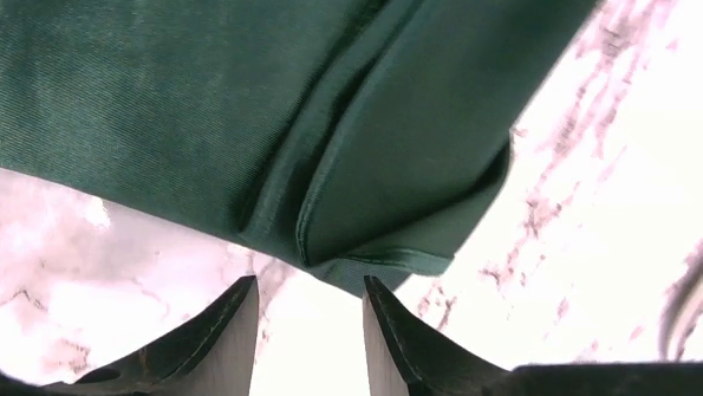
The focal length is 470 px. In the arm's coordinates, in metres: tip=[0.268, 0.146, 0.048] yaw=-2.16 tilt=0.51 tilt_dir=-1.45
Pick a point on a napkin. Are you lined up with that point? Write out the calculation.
Napkin: at (360, 250)
Spot straight below the gripper: (277, 237)
Offset right in the image ≈ 0.033 m
Offset up in the image ≈ -0.014 m
Image right, in the arm's axes = (cos(yaw), sin(yaw)) = (cos(-2.16), sin(-2.16)) = (-0.556, -0.831)
Image up, in the arm's axes = (-sin(yaw), cos(yaw)) = (0.831, -0.556)
Move = offset right × image right + offset up × image up = 0.033 × (-0.556, -0.831) + (-0.014) × (0.831, -0.556) = (-0.030, -0.020) m
New position = tip + move = (0.268, 0.146) + (-0.030, -0.020) = (0.238, 0.126) m
Distance to move = √((-0.030)² + (-0.020)²) = 0.036 m
Lined up (within 0.02 m)? 0.036 ≥ 0.02, so no
